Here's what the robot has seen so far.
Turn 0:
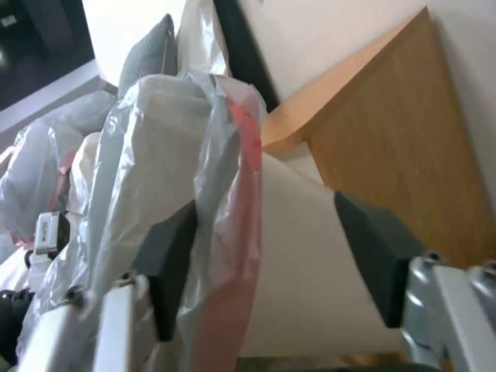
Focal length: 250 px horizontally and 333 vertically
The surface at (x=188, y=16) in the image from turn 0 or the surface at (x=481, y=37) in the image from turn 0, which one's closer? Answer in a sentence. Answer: The nearer one is the surface at (x=481, y=37) in the image from turn 0.
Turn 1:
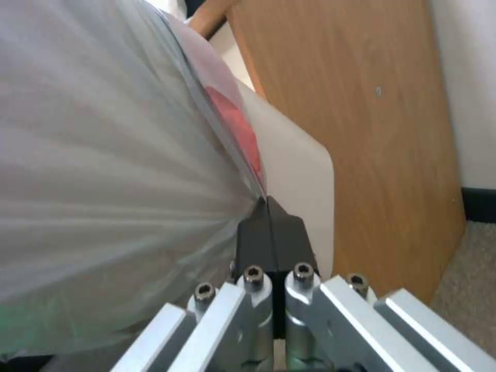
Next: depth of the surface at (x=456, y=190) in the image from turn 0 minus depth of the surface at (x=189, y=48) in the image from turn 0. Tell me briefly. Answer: Looks like -0.318m.
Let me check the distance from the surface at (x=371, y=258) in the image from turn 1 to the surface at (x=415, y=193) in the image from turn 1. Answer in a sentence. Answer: I get 0.129m.
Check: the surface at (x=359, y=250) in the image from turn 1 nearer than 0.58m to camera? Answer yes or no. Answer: Yes
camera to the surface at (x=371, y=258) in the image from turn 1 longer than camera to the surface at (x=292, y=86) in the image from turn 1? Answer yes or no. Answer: Yes
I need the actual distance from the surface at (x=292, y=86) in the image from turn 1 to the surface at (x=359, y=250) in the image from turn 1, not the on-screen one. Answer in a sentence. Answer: I'd say 0.192m.
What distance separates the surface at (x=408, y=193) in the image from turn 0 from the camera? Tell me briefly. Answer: Approximately 0.412m.
